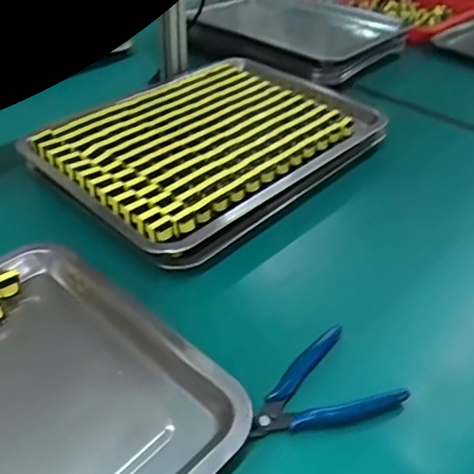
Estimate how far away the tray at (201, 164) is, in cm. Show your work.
Opposite edges: (17, 150), (385, 117)
Real size ≈ 46.2 cm
Size in the image = √((385 − 17)² + (150 − 117)²) = 369 px
Focal length ≈ 500 px
Depth = focal length × real size ÷ size in the image = 500 × 46.2 ÷ 369 = 62.6 cm
